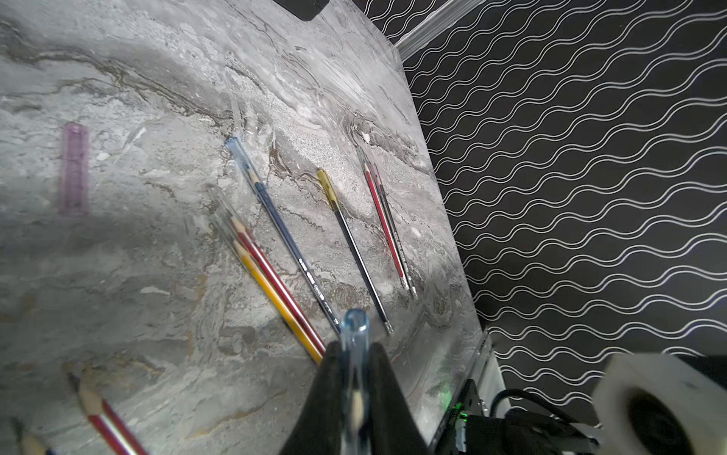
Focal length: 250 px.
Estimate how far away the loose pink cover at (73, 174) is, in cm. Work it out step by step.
Real size ≈ 4.8 cm
Endpoints: (73, 121), (73, 215)
Size in pixels = 215 - 121 = 94 px
Depth = focal length × real size / size in pixels = 250 × 4.8 / 94 = 12.8 cm
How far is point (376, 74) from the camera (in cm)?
51.5
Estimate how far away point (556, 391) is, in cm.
53.0
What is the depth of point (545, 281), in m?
0.54
